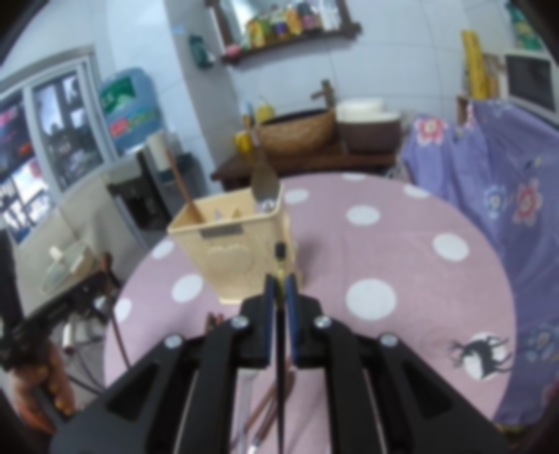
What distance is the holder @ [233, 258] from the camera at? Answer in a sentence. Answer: Its depth is about 25.3 cm.
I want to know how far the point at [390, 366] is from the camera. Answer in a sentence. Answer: I'd say 5.0 cm.
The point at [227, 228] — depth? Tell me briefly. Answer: Somewhere near 22.5 cm.
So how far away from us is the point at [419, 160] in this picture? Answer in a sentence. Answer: Its depth is about 59.5 cm.
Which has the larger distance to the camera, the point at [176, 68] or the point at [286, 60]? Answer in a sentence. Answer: I'd go with the point at [286, 60].
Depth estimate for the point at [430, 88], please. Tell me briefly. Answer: Depth: 75.0 cm.
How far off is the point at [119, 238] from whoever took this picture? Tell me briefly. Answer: Maybe 93.4 cm.
